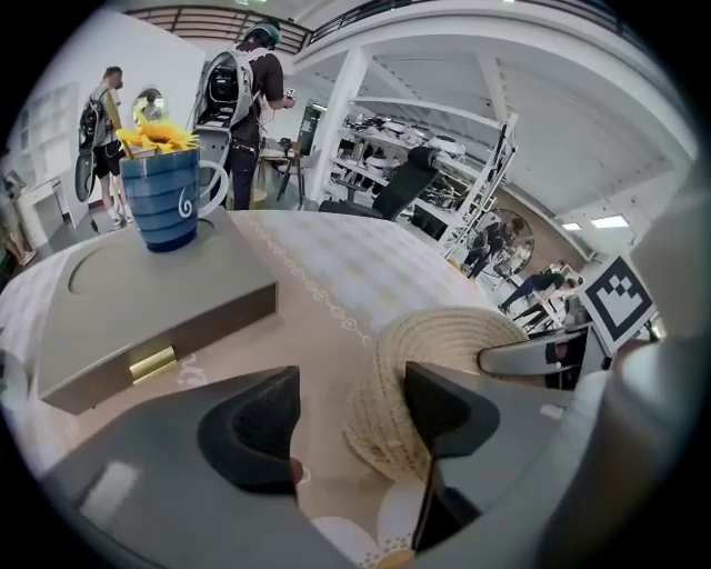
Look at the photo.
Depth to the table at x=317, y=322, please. 18.2 cm
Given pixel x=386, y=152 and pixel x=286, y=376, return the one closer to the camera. pixel x=286, y=376
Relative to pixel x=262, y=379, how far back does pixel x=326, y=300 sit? 14.0 cm
